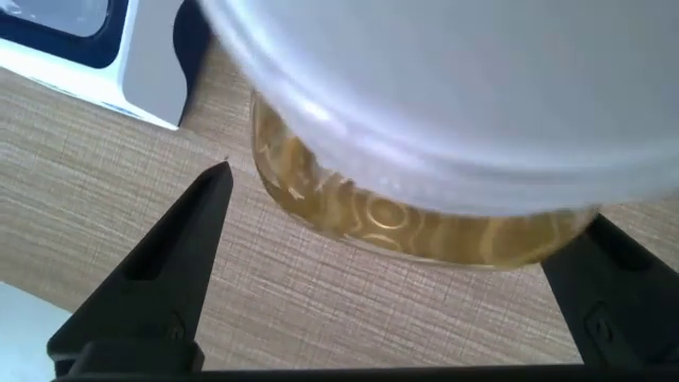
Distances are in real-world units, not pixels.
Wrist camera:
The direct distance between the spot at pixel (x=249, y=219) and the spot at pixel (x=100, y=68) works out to 10.5 cm.
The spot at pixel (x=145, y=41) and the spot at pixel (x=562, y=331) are 25.6 cm apart.
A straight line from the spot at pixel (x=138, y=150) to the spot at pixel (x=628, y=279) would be 24.5 cm long.
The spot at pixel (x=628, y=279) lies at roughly 7.3 cm from the camera.
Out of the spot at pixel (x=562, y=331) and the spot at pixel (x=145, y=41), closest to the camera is the spot at pixel (x=145, y=41).
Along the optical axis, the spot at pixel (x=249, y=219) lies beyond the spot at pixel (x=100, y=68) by 5.3 cm.
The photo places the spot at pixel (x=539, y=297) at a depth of 18.5 cm.
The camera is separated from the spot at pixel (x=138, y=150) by 21.9 cm.
